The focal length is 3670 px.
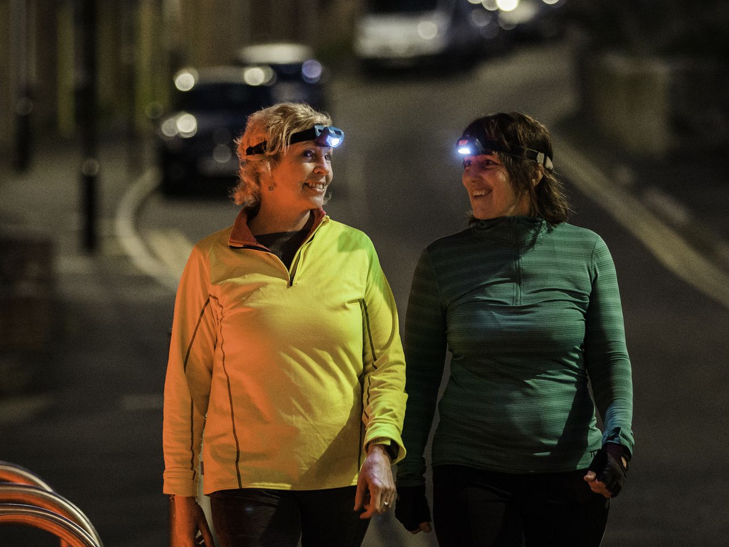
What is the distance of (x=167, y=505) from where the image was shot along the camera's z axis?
1882 cm

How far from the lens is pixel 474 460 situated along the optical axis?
8.97 m

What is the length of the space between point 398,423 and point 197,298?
612 millimetres

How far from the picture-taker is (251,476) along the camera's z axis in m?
8.87

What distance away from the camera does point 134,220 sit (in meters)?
49.5

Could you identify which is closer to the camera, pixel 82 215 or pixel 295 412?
pixel 295 412

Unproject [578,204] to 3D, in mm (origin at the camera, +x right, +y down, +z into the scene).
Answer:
(2768, -887, 47492)

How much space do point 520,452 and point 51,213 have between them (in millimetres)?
41991

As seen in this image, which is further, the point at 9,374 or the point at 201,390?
the point at 9,374

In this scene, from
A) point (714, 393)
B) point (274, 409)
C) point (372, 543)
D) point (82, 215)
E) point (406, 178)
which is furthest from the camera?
point (406, 178)

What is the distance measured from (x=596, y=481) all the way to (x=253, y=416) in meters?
0.85

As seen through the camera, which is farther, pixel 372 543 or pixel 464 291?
pixel 372 543

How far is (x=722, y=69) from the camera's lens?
54.5m

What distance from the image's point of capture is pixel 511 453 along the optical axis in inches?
351

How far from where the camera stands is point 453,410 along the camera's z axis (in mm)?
9103

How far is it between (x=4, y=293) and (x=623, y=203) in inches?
804

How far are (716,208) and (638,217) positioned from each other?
976 millimetres

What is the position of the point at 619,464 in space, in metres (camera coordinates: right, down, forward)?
(0.61, 0.46, 8.84)

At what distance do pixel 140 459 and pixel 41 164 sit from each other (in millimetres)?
41211

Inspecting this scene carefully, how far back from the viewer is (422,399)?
9.28m

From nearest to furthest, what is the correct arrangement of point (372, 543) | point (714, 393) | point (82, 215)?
1. point (372, 543)
2. point (714, 393)
3. point (82, 215)

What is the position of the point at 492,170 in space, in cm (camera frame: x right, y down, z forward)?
(32, -26, 916)

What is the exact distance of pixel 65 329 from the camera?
3227 centimetres
